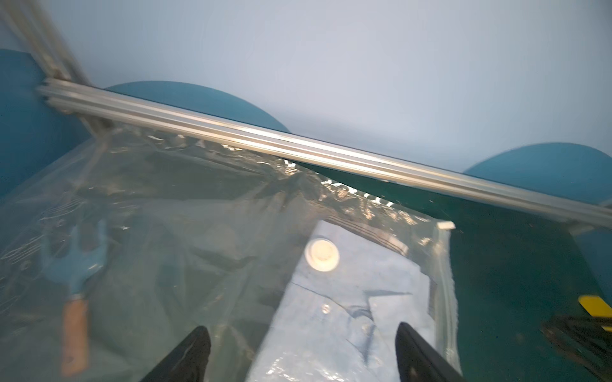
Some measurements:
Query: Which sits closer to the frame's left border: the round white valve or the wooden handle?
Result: The wooden handle
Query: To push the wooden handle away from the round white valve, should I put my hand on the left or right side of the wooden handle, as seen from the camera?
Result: Right
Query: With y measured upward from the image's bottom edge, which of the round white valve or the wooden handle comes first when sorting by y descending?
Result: The round white valve
